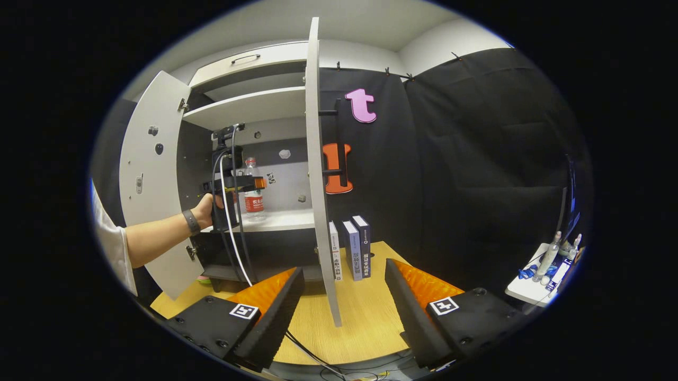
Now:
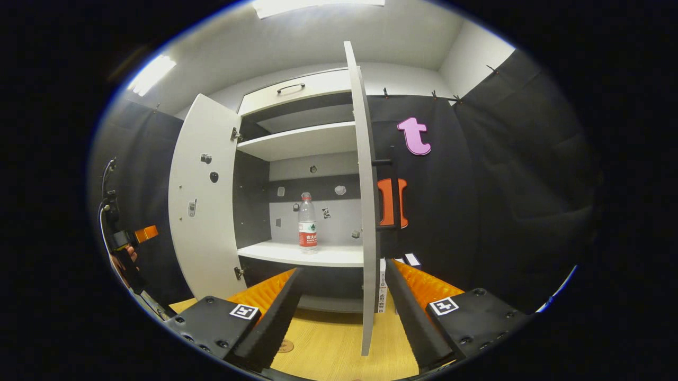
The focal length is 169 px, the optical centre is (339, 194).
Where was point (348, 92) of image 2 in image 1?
[303, 61]
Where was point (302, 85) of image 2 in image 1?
[257, 56]
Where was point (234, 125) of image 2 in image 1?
[183, 96]
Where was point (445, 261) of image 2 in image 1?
[392, 225]
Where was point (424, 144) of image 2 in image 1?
[369, 113]
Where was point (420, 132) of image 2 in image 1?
[367, 102]
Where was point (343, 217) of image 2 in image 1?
[288, 181]
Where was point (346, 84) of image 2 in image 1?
[302, 55]
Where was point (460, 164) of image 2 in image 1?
[405, 134]
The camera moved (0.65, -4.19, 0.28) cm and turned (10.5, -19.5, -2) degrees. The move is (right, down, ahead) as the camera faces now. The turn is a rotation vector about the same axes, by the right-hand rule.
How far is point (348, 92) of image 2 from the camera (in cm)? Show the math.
Match in image 1: (303, 61)
Lens distortion: too large to triangulate
Depth ≈ 49.2 cm
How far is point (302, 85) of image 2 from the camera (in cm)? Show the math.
Match in image 1: (257, 56)
Lens distortion: too large to triangulate
Depth ≈ 50.8 cm
